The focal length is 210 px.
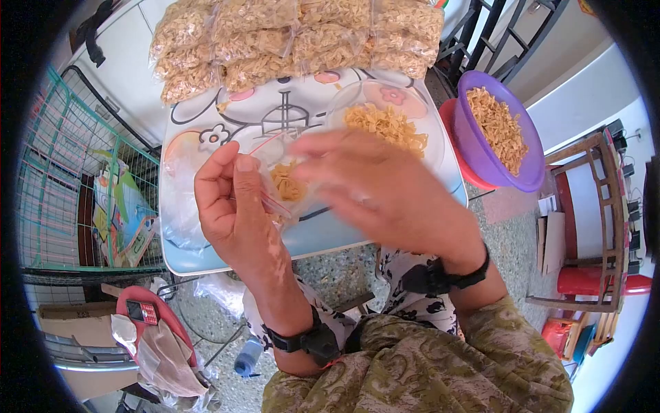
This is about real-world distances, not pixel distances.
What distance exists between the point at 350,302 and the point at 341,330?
45.6 centimetres

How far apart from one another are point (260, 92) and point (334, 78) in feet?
0.499

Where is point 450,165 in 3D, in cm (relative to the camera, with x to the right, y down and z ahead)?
(22.8, -8.4, 38.3)

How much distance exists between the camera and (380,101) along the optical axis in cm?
38.1

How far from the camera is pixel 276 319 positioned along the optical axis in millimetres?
191

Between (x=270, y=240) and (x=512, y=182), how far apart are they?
50.3 centimetres

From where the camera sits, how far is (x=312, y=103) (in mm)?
359

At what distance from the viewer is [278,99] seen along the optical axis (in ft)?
1.146

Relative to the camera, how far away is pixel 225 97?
0.334m

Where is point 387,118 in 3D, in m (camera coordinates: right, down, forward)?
(0.075, -0.136, 0.299)

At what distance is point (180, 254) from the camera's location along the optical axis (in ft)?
0.902

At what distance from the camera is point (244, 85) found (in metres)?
0.332

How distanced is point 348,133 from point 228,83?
0.325 m

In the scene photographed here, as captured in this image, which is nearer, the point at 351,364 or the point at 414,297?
the point at 351,364

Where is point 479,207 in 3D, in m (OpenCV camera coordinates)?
(0.788, 0.003, 0.994)

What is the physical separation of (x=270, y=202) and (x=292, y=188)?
57 millimetres

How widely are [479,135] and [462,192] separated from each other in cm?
13.5

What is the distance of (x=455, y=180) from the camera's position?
1.247ft

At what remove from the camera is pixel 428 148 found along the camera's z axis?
0.952 feet
